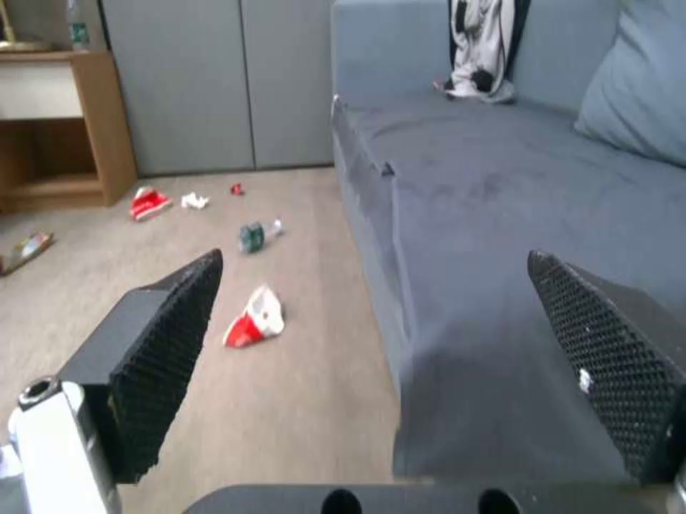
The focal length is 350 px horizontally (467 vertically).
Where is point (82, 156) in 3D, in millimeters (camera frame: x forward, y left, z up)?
(1646, 1235, 355)

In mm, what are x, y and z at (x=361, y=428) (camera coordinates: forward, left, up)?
(612, -33, -227)

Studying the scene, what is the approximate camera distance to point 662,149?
2.296 ft

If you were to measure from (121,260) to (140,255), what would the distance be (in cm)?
5.6

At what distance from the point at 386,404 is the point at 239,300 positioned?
46.5 cm

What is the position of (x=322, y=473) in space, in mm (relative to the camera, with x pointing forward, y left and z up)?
(548, 32, -257)

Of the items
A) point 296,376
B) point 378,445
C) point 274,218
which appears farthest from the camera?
point 274,218

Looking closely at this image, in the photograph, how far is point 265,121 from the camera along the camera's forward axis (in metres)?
1.727

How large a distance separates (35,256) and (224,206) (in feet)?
2.033

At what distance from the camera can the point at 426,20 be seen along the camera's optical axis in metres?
1.493

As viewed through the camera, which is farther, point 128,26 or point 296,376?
point 128,26

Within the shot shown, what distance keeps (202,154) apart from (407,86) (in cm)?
102.6

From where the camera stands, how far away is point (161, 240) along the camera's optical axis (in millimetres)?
1218

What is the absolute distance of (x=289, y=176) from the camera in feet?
5.632

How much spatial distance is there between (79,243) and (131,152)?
1.855 ft

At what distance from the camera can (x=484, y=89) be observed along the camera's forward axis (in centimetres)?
128.3

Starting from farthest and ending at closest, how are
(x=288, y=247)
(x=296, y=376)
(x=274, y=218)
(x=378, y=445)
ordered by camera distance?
(x=274, y=218), (x=288, y=247), (x=296, y=376), (x=378, y=445)

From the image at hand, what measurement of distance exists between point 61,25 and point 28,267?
2.905 ft

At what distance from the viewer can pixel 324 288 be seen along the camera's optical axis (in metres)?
0.970

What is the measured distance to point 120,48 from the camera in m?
1.539

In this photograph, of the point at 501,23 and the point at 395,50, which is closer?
the point at 501,23

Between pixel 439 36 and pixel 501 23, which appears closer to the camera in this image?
pixel 501 23

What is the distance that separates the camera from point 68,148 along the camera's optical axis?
64.06 inches
